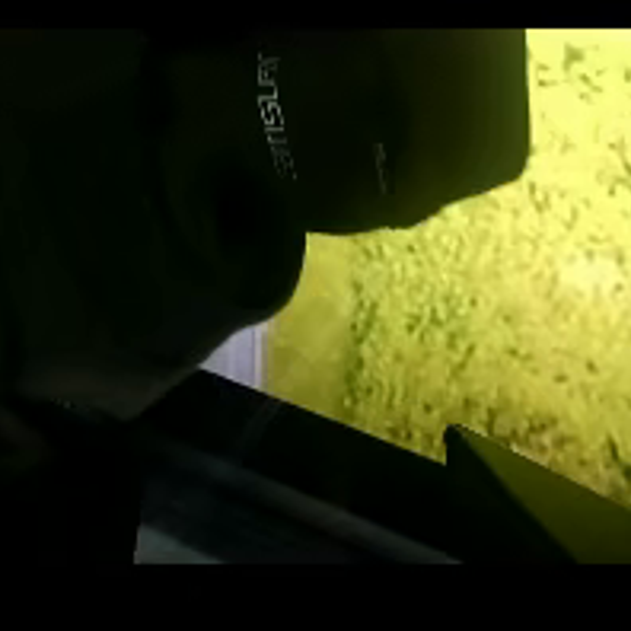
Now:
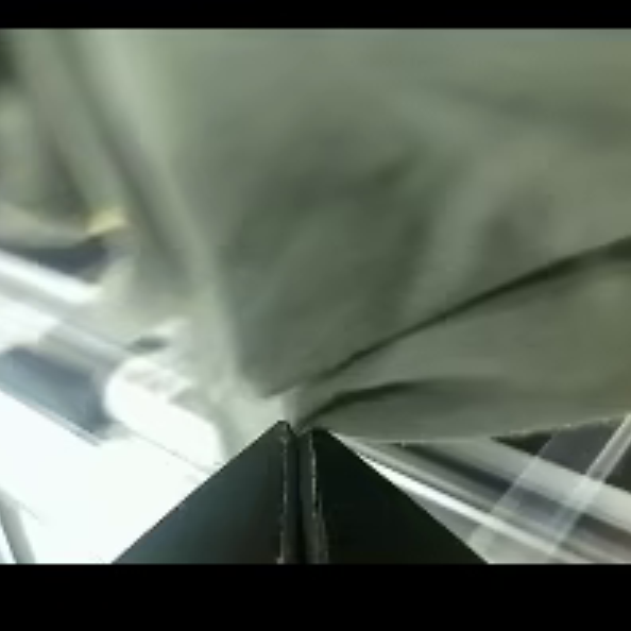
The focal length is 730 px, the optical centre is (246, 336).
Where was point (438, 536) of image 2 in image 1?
on the gripper
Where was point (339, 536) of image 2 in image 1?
on the gripper
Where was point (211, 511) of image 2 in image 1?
on the gripper
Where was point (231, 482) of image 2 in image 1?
on the gripper
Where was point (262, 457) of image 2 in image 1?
on the gripper
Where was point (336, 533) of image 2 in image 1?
on the gripper
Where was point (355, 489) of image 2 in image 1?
on the gripper
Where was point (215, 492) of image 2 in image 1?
on the gripper
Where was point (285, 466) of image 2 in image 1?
on the gripper
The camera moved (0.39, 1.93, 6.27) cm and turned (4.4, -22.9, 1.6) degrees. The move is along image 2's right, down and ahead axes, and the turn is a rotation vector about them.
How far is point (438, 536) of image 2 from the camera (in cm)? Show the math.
Match in image 1: it moves with the camera, so can't triangulate
Estimated depth: about 10.9 cm
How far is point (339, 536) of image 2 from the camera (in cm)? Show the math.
Match in image 1: it moves with the camera, so can't triangulate
Estimated depth: about 11.6 cm
